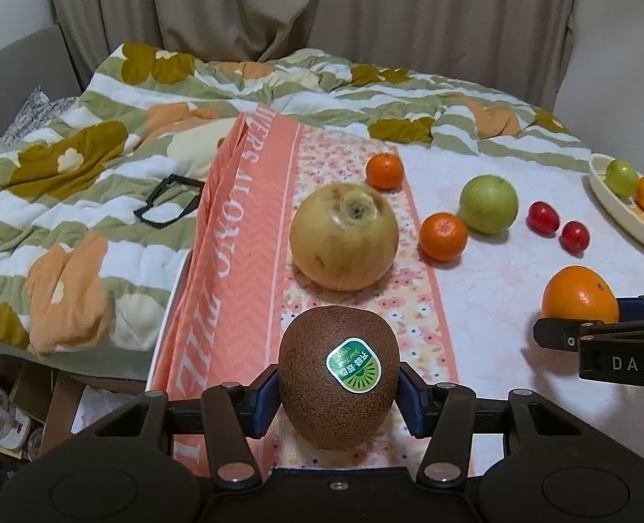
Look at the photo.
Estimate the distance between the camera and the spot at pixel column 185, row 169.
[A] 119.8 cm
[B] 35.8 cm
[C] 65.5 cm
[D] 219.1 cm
[C]
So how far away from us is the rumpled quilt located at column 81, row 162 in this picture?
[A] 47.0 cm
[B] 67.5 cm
[B]
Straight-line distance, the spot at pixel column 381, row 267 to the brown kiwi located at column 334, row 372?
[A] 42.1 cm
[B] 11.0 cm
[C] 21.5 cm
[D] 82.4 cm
[B]
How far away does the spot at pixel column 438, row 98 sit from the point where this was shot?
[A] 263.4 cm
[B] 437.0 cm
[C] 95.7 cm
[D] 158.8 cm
[C]
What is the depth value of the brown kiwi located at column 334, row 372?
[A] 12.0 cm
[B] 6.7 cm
[A]
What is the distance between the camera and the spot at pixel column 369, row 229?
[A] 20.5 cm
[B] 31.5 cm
[A]
